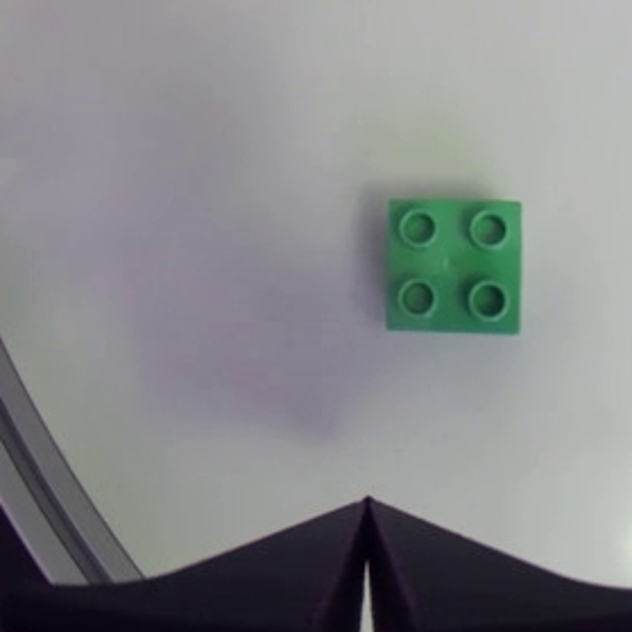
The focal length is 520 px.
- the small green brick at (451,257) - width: 3.1 centimetres
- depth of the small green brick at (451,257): 11.5 centimetres
